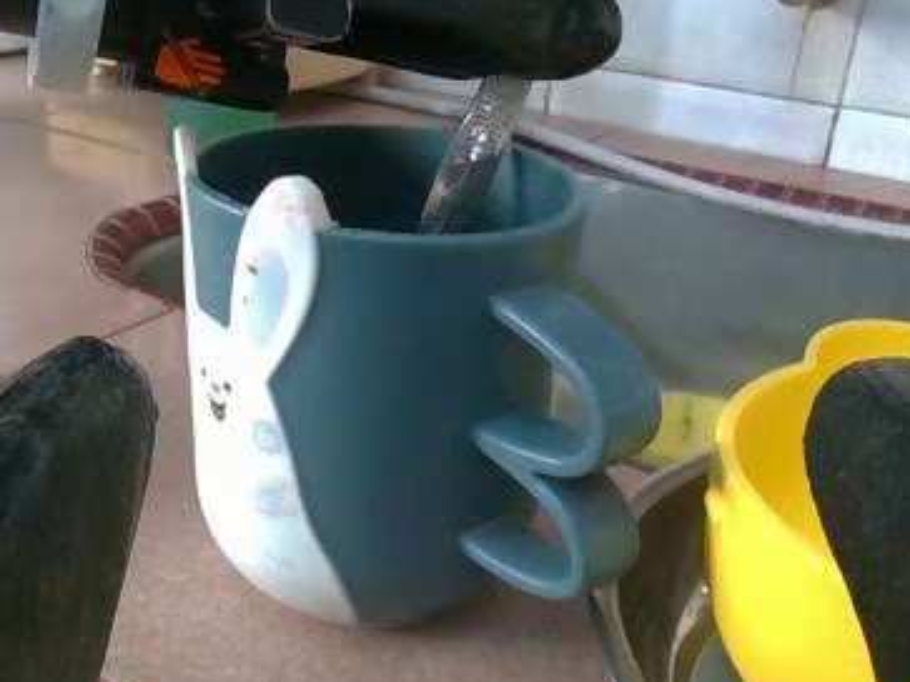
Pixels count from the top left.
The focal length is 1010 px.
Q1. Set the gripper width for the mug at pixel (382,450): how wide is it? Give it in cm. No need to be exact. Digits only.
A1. 9

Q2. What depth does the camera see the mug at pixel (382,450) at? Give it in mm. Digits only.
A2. 183

